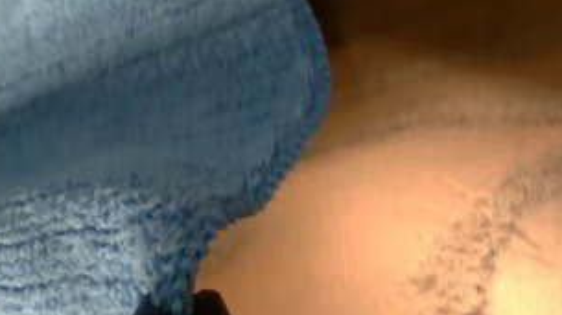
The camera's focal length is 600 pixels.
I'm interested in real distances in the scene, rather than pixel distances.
Measured point to point, pixel <356, 122> and pixel <330, 65> are 0.014 metres apart.
The estimated depth of pixel <409, 166> from the camera is 0.132 metres.
The vector from pixel <126, 113> to pixel <312, 24> has a length of 0.059 metres.
The distance between the lens and pixel <487, 161> is 0.126 metres.
Pixel <312, 24> appears at a camera distance of 0.127 metres.
Along the camera's viewing axis, pixel <205, 131> is 0.146 metres out.
